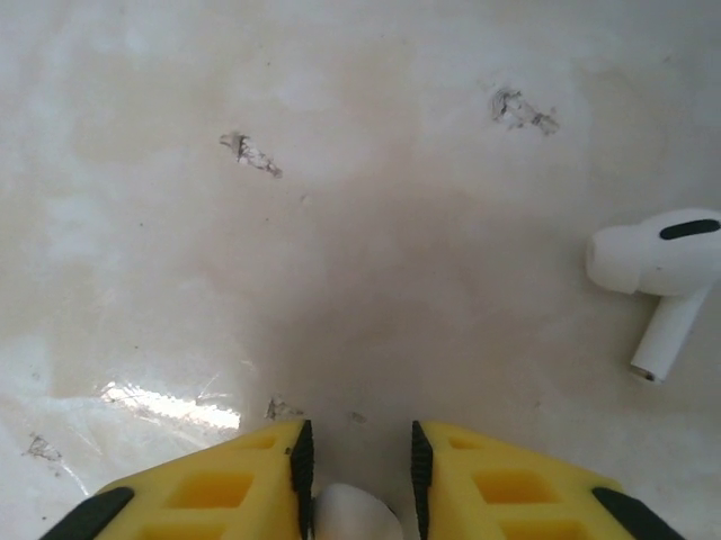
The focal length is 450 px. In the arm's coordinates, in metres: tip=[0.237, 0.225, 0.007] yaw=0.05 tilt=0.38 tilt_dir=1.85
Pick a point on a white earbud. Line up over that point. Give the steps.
White earbud: pixel (667, 255)
Where the gripper would land: (363, 441)
Offset right in the picture ≈ 0.052 m
Offset up in the picture ≈ 0.039 m
Picture right, in the arm's axes = (cos(yaw), sin(yaw)) = (cos(0.05), sin(0.05)) = (0.999, 0.050)
Picture up, in the arm's axes = (-sin(yaw), cos(yaw)) = (-0.050, 0.999)
Move = offset right * picture right + offset up * picture up = 0.052 * (0.999, 0.050) + 0.039 * (-0.050, 0.999) = (0.050, 0.042) m
Goal = tip + move = (0.237, 0.225) + (0.050, 0.042) = (0.287, 0.267) m
Distance to move = sqrt(0.050^2 + 0.042^2) = 0.065 m
Lined up already (within 0.02 m)? 0.065 >= 0.02, so no
